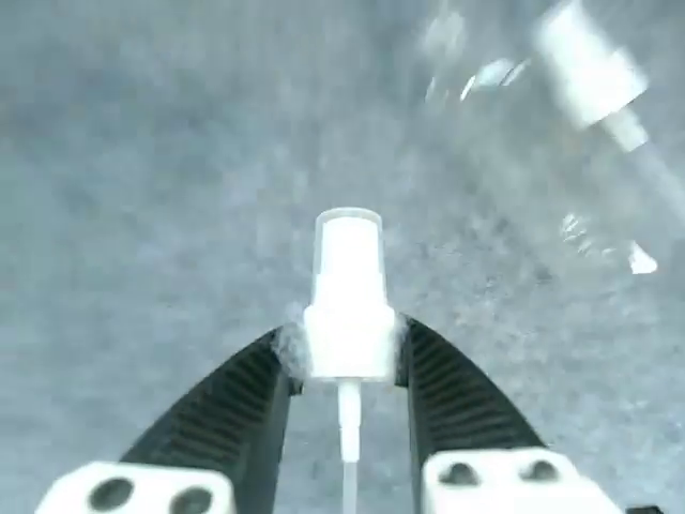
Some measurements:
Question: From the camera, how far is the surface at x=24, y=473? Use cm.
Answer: 26.9cm

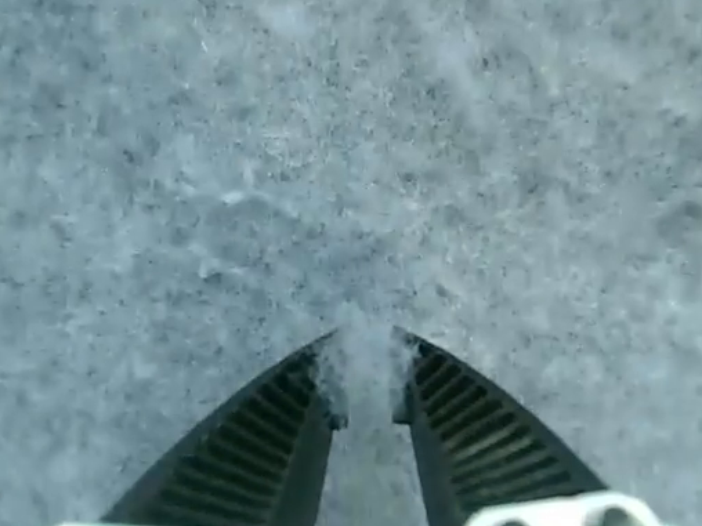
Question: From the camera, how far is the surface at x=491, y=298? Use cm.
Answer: 13.2cm

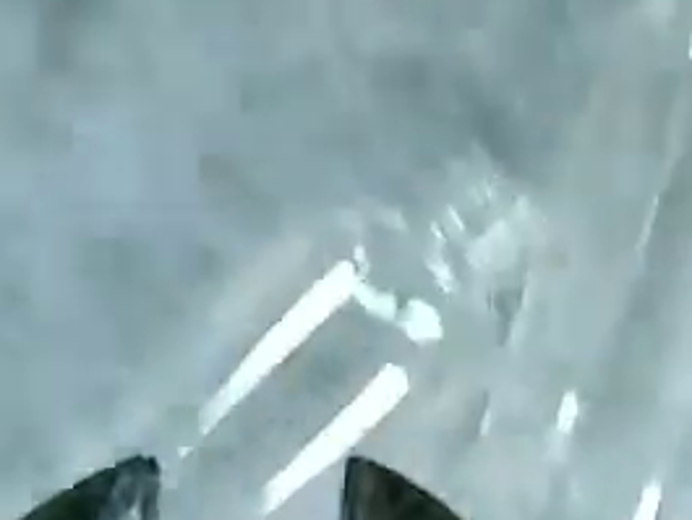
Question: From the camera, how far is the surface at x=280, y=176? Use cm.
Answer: 20.6cm

